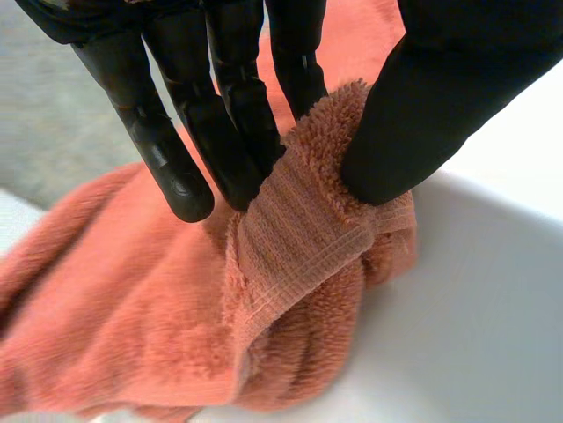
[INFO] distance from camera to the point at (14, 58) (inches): 16.7
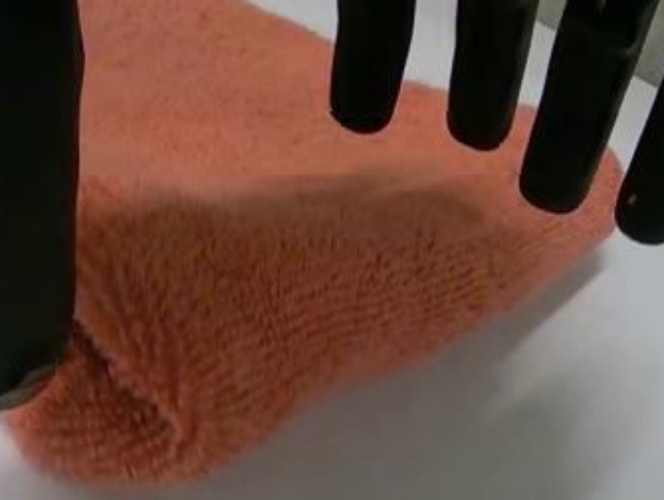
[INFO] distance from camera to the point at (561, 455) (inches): 7.3
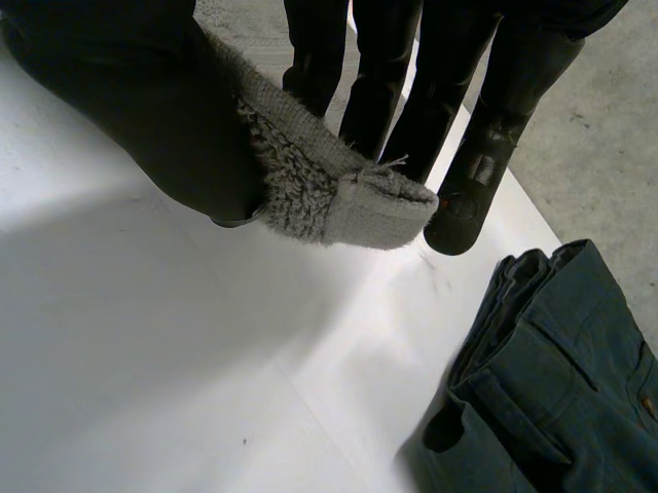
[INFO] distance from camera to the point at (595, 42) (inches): 19.6
